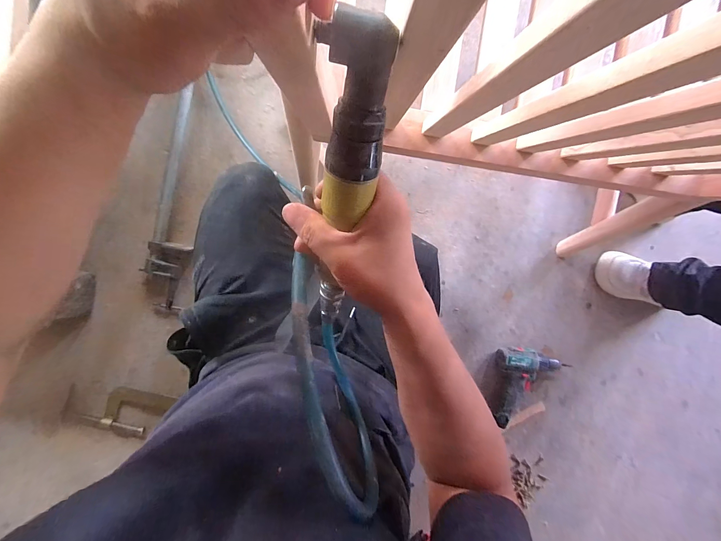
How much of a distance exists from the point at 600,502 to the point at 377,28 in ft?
3.899

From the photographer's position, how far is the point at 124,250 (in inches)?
29.86

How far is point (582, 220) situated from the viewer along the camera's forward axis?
0.808 metres

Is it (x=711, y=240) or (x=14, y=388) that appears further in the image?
(x=711, y=240)

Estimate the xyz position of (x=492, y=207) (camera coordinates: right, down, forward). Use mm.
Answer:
(341, -162, 805)

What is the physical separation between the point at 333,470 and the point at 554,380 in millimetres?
822

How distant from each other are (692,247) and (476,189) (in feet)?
2.125

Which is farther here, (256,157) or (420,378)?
(256,157)

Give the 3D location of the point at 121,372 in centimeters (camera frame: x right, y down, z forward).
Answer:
(-57.6, 24.4, 75.6)

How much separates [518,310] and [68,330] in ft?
3.615

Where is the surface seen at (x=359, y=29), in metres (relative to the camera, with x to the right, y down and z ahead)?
(0.000, -0.129, 0.167)

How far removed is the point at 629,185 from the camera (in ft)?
1.457

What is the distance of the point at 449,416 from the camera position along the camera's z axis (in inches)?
11.43

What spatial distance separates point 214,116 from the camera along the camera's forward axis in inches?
29.65

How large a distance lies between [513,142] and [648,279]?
24.45 inches

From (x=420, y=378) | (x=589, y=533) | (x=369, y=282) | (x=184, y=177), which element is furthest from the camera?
(x=589, y=533)

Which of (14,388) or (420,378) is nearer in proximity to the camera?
(420,378)

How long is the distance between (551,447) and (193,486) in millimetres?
944

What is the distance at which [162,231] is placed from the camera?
2.434 ft

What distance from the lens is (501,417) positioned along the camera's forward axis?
31.44 inches

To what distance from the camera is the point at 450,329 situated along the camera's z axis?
2.703ft

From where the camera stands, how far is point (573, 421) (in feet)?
2.778

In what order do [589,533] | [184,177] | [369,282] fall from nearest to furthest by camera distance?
[369,282] < [184,177] < [589,533]
